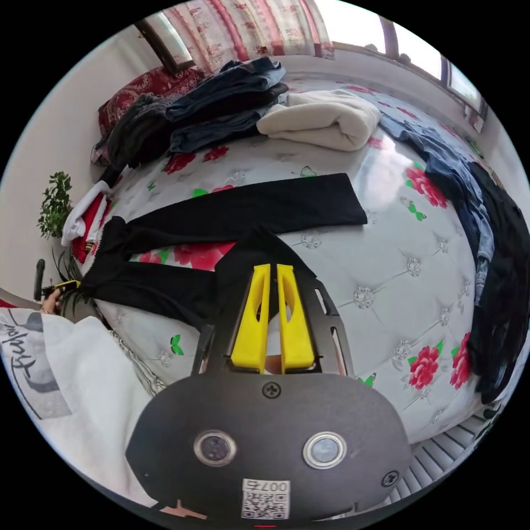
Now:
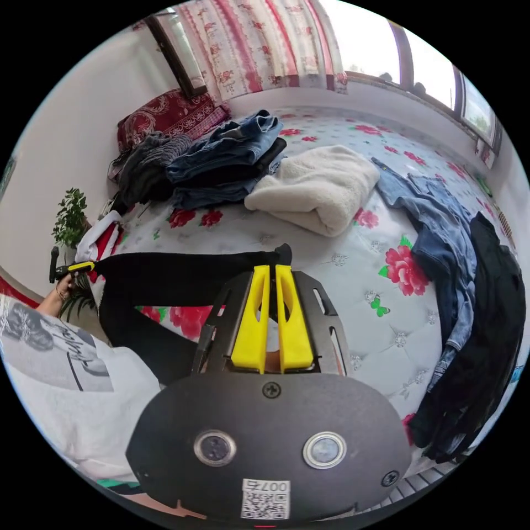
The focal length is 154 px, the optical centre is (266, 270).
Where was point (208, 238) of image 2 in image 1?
[216, 168]
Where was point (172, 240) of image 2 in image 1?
[171, 183]
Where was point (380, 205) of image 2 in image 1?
[386, 137]
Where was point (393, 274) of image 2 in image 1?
[417, 187]
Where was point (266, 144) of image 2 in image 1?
[274, 78]
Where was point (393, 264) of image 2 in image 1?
[414, 179]
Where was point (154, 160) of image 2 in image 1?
[149, 112]
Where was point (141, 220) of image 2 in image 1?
[132, 182]
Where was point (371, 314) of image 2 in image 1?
[412, 218]
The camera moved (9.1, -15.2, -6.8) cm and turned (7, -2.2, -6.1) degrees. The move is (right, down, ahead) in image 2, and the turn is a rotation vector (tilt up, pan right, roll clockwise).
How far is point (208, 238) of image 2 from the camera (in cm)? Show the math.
Same point in image 1: (216, 168)
Lens distortion: too large to triangulate
Estimated depth: about 48.4 cm
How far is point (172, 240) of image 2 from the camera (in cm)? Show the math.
Same point in image 1: (171, 183)
Lens distortion: too large to triangulate
Estimated depth: about 52.4 cm
